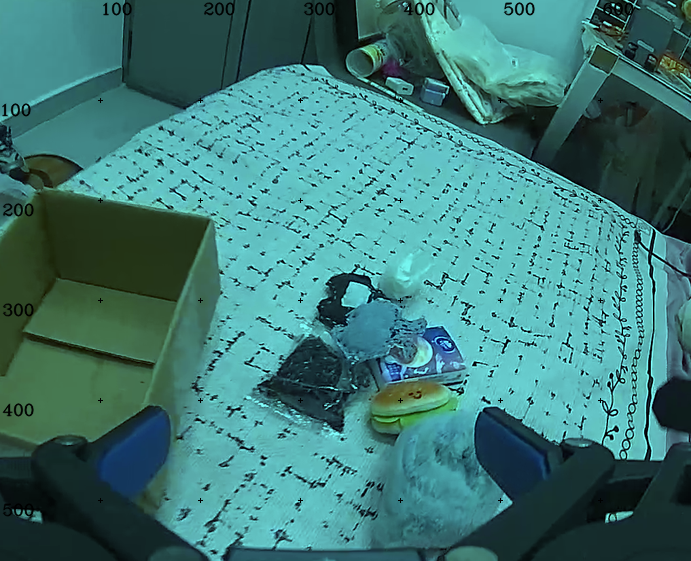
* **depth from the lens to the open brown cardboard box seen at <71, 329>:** 13.8 inches
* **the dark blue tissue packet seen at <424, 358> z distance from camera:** 14.9 inches
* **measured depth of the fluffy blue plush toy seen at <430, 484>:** 10.4 inches
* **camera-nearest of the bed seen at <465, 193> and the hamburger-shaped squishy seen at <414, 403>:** the hamburger-shaped squishy
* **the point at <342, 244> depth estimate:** 19.2 inches
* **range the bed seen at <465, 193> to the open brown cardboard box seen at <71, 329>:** 18.7 inches
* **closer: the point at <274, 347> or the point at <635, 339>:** the point at <274, 347>
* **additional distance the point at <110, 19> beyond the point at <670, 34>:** 30.5 inches
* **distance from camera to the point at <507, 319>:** 17.8 inches
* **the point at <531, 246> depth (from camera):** 22.3 inches
